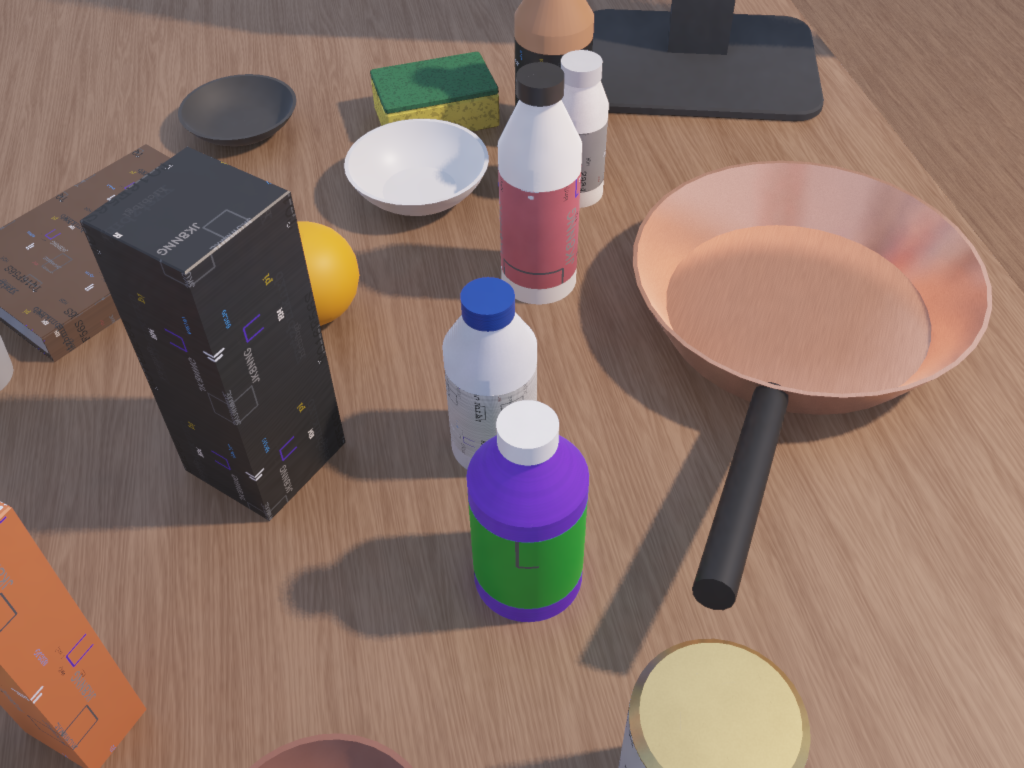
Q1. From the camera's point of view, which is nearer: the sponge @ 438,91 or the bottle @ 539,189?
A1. When the sponge @ 438,91 and the bottle @ 539,189 are compared by distance to the camera, the closer is the bottle.

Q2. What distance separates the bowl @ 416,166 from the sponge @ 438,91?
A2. The actual distance between the bowl @ 416,166 and the sponge @ 438,91 is close to 7 cm.

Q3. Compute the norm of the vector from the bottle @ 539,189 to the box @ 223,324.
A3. The box @ 223,324 lies at a distance from the bottle @ 539,189 of about 25 cm.

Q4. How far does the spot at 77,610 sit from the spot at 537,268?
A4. The segment joining the spot at 537,268 and the spot at 77,610 has a length of 38 cm.

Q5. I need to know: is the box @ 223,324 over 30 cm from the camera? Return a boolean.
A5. true

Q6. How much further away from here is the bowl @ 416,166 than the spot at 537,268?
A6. The depth of the bowl @ 416,166 exceeds that of the spot at 537,268 by 13 cm.

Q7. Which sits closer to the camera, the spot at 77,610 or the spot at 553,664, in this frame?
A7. Checking the spot at 77,610 against the spot at 553,664, the one with less depth is the spot at 77,610.

